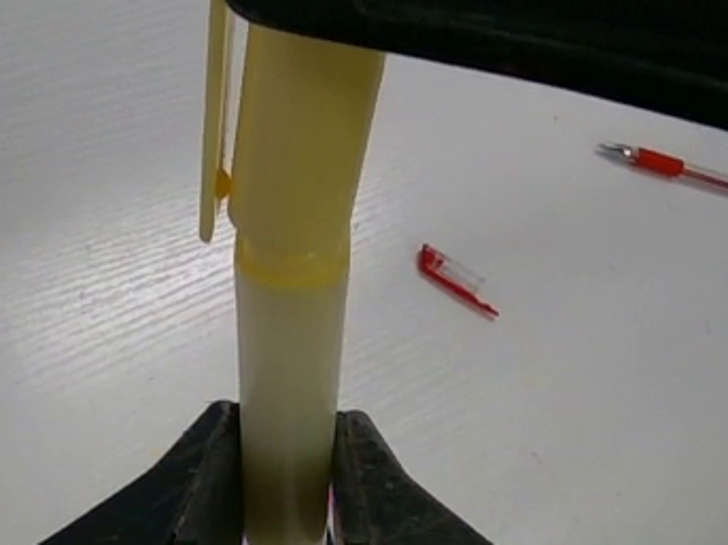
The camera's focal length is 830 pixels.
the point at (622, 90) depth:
70 millimetres
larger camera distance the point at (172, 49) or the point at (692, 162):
the point at (692, 162)
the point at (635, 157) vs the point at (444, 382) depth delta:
93 millimetres
